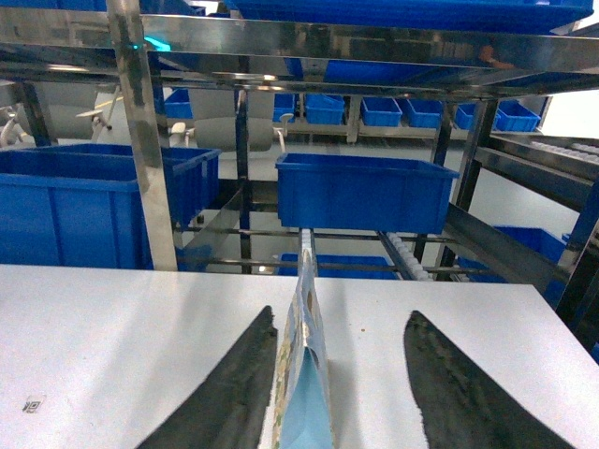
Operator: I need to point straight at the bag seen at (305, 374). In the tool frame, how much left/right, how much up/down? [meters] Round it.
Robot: 0.01 m left; 0.16 m down
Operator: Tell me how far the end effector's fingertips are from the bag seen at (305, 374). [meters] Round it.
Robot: 0.19 m
